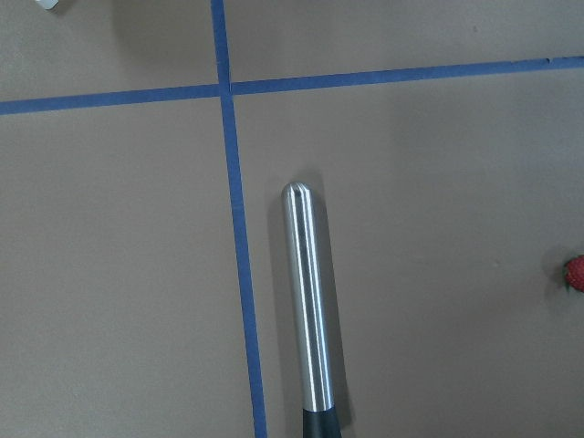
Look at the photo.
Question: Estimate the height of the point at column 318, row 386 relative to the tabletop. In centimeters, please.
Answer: Its height is 1.5 centimetres.

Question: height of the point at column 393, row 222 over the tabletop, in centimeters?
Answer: It's 0.0 centimetres up.

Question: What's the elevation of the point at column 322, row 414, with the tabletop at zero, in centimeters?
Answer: It's 1.7 centimetres up.

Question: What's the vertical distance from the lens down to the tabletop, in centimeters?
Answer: It's 33.5 centimetres up.

